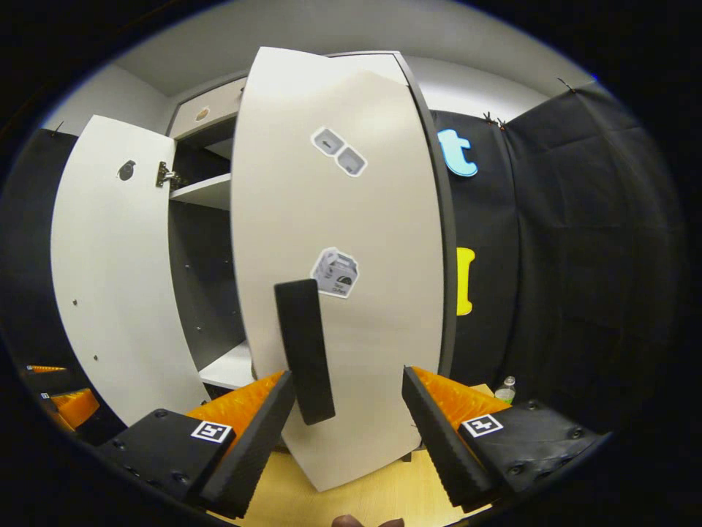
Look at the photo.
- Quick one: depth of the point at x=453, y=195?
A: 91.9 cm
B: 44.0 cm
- A
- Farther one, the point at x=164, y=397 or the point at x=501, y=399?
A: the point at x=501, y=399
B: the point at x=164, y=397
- A
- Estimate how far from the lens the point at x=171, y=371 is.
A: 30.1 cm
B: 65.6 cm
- A
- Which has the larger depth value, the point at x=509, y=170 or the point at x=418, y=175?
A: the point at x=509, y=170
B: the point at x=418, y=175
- A
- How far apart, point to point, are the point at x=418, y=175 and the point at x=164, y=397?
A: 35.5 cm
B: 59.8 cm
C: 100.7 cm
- B
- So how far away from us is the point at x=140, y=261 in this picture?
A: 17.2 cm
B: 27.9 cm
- B
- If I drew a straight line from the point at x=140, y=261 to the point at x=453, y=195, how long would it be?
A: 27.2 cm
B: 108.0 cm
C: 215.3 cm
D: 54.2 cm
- B
